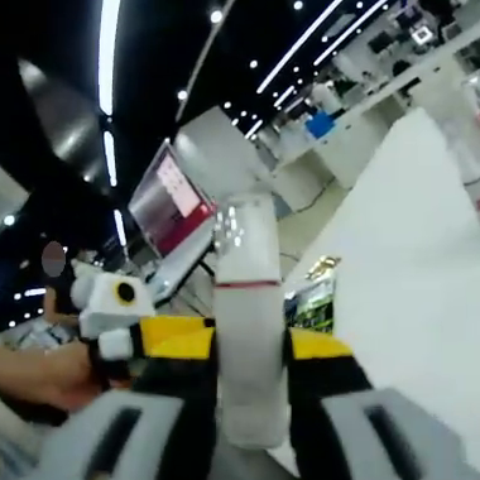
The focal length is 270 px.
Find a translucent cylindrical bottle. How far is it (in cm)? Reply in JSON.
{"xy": [249, 317], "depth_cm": 10.1}
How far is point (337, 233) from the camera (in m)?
0.569
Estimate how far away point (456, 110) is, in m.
0.190
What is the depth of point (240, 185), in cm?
453.2
